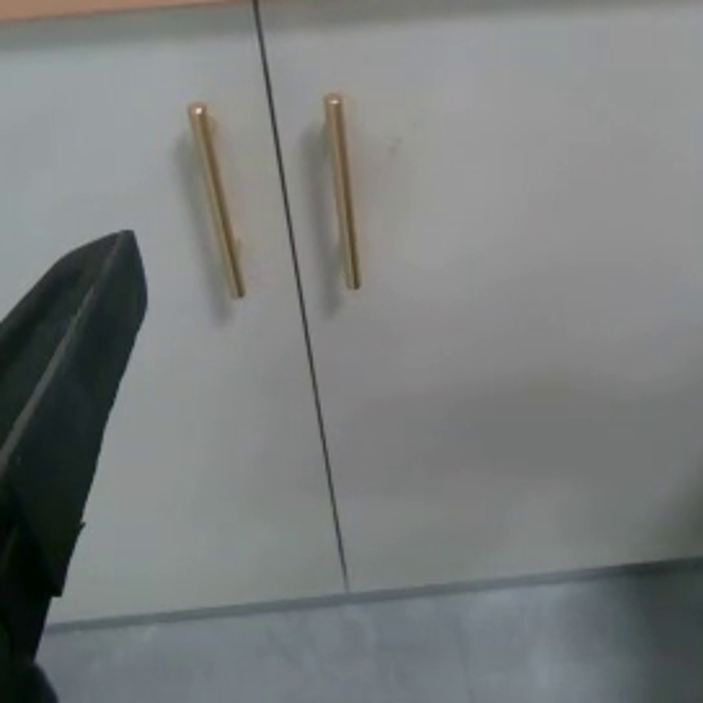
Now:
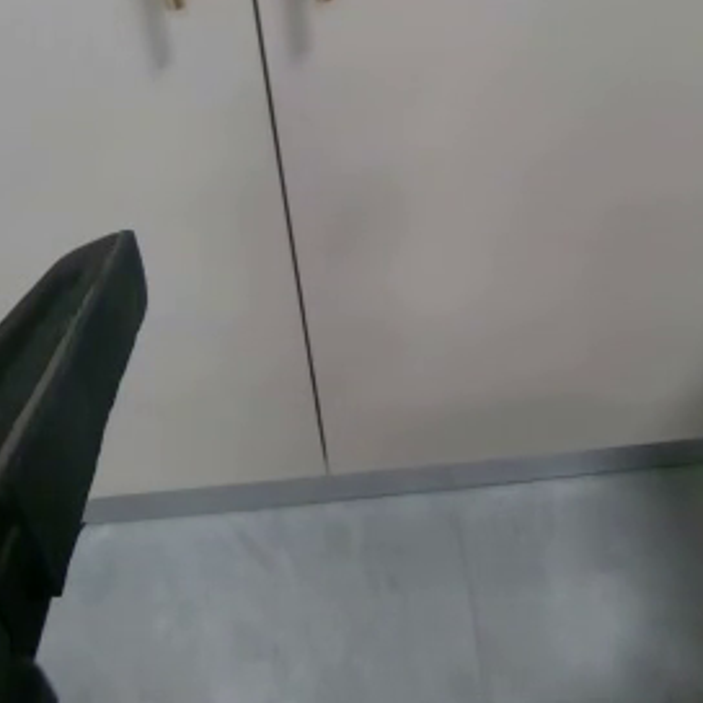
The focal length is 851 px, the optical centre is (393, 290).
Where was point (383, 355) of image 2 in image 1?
[396, 505]
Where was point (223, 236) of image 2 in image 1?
[266, 430]
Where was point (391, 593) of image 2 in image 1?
[401, 686]
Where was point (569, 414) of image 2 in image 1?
[553, 541]
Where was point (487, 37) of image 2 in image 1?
[482, 294]
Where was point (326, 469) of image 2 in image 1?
[345, 585]
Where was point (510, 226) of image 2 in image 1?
[501, 415]
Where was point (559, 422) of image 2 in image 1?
[544, 547]
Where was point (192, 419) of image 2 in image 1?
[235, 554]
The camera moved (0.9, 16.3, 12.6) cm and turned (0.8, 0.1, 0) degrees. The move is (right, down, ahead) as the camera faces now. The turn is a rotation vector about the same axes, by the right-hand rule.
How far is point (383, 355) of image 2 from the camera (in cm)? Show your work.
In image 1: (396, 505)
Lens distortion: small
With the camera's turn undone = (396, 505) rotated by (-0.8, -0.1, 0) degrees = (395, 518)
Disparity in y = 518 - 355 = 163 px
Pixels from centre = 518 - 290 = 228 px
Depth = (focal length * move down - pixels from centre * move ahead) / disparity = (851 * 16.3 - 228 * 12.6) / 163 = (13871.3 - 2872.8) / 163 = 10998.5 / 163 = 67.5 cm
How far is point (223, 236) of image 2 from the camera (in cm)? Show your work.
In image 1: (266, 430)
Lens distortion: small
With the camera's turn undone = (266, 430) rotated by (-0.8, -0.1, 0) degrees = (264, 442)
Disparity in y = 442 - 236 = 206 px
Pixels from centre = 442 - 290 = 152 px
Depth = (focal length * move down - pixels from centre * move ahead) / disparity = (851 * 16.3 - 152 * 12.6) / 206 = (13871.3 - 1915.2) / 206 = 11956.1 / 206 = 58.0 cm
